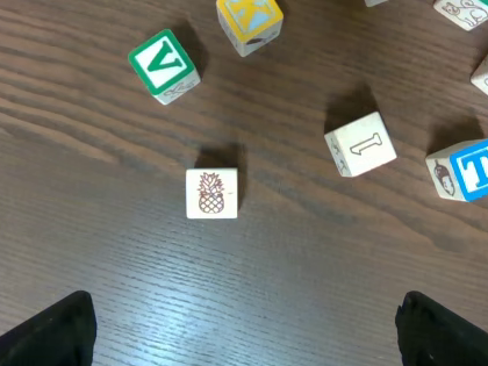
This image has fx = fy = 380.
Query: Planning a pinch grasp on the pineapple block at (x=210, y=181): how wide is it? (Unit: centimetres)
Result: about 3.0 centimeters
Query: the depth at the pineapple block at (x=210, y=181)? (Unit: centimetres)
Result: about 22.3 centimeters
Query: what's the real distance the blue-lettered cube at (x=468, y=170) to the green-lettered cube at (x=164, y=66)
(Unit: centimetres)
Result: about 19.0 centimeters
Query: How wide does the green-lettered cube at (x=164, y=66) measure? (Unit: centimetres)
Result: about 3.0 centimeters
Query: What distance separates the yellow-topped cube at (x=249, y=13) from the camera? (Unit: centimetres)
Result: about 22.0 centimeters
